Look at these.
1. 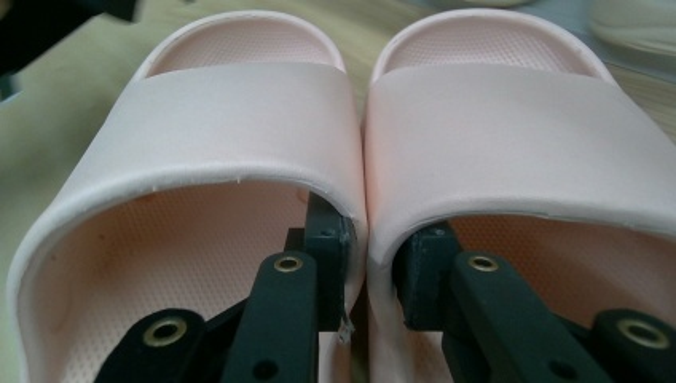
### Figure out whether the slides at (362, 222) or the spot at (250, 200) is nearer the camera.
slides at (362, 222)

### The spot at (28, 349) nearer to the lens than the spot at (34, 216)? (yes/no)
yes

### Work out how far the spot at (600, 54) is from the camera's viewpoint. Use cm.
17.4

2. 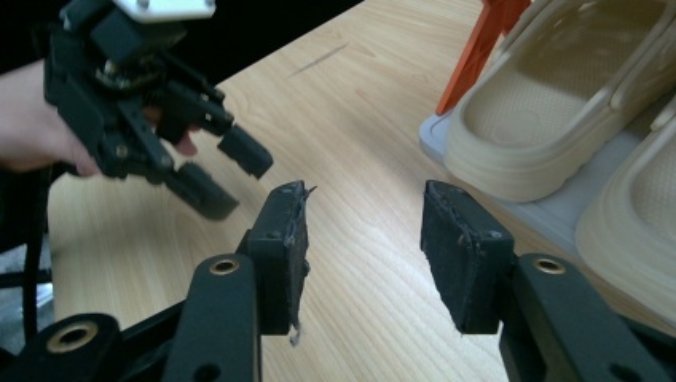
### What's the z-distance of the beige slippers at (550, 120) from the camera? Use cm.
24.3

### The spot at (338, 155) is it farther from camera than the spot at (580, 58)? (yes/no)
yes

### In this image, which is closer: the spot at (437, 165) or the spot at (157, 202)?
spot at (437, 165)

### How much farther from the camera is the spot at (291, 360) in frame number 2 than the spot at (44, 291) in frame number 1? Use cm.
13.8

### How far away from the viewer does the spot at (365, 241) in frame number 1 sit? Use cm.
8.9

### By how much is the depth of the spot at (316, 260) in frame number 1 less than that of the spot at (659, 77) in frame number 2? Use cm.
14.2

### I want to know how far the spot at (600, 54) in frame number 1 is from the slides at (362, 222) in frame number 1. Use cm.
17.2

